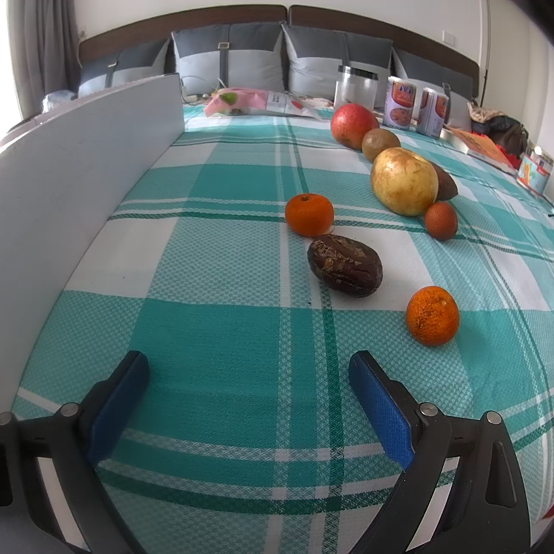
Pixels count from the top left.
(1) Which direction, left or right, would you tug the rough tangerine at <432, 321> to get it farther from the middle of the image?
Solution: right
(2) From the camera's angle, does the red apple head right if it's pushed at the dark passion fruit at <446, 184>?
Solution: yes
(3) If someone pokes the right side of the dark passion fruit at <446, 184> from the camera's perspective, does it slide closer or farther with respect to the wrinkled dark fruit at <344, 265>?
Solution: closer
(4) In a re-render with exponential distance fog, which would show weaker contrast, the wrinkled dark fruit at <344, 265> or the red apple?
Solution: the red apple
